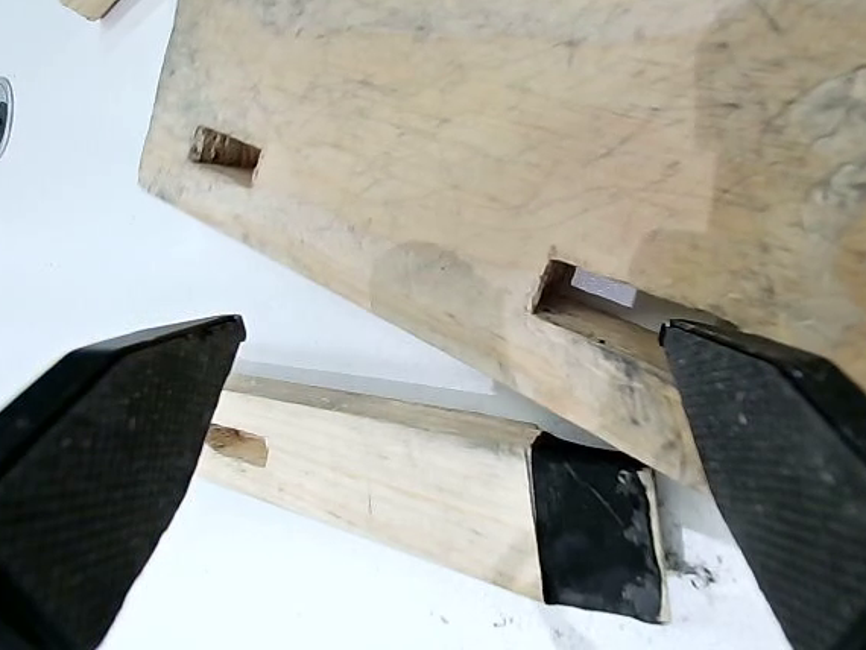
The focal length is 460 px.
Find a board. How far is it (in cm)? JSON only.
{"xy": [546, 517], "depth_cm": 11.5}
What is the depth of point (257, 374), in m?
0.170
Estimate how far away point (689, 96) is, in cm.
9.7
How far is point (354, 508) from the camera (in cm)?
14.2
